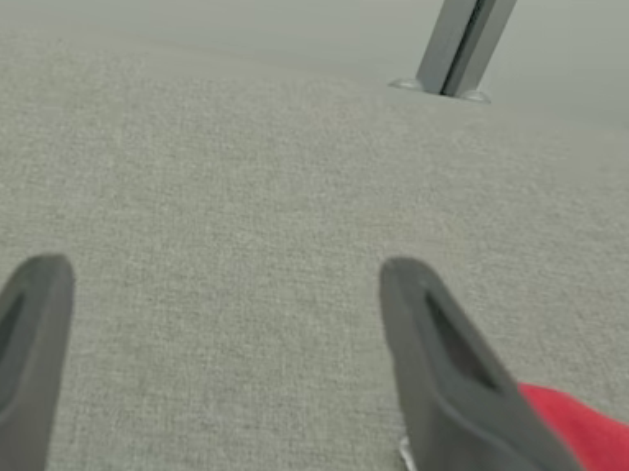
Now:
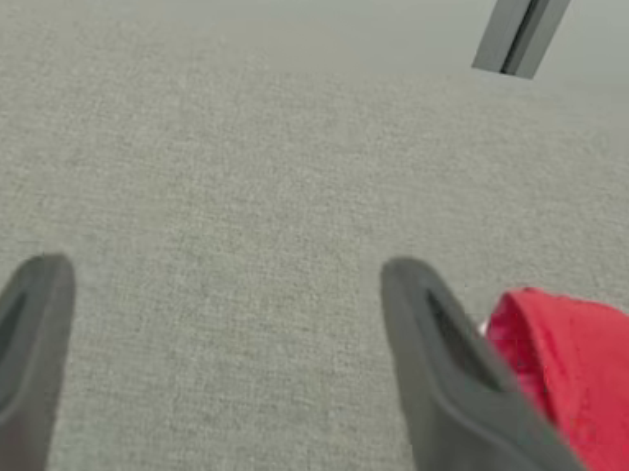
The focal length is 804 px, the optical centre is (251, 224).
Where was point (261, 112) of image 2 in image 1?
[200, 167]
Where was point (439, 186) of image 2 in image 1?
[383, 244]
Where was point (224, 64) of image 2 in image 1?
[161, 112]
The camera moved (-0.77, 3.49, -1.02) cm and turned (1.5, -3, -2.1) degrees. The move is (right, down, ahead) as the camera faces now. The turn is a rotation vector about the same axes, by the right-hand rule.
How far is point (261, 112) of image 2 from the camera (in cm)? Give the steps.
Same point in image 1: (200, 167)
Lens distortion: small
Without the rotation = (200, 167) rotated by (-1.5, 3, 2.1) degrees = (244, 187)
Parallax in y = 187 - 112 = 75 px
Pixels from centre = 187 - 224 = -37 px
Depth = (focal length * move down - pixels from centre * move ahead) / parallax = (804 * 3.49 - (-37) * (-1.02)) / 75 = (2805.96 - 37.74) / 75 = 2768.22 / 75 = 36.9 cm
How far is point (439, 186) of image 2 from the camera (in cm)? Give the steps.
Same point in image 1: (383, 244)
Lens distortion: small
Without the rotation = (383, 244) rotated by (-1.5, 3, 2.1) degrees = (426, 271)
Parallax in y = 271 - 186 = 85 px
Pixels from centre = 271 - 224 = 47 px
Depth = (focal length * move down - pixels from centre * move ahead) / parallax = (804 * 3.49 - 47 * (-1.02)) / 85 = (2805.96 - (-47.94)) / 85 = 2853.9 / 85 = 33.6 cm
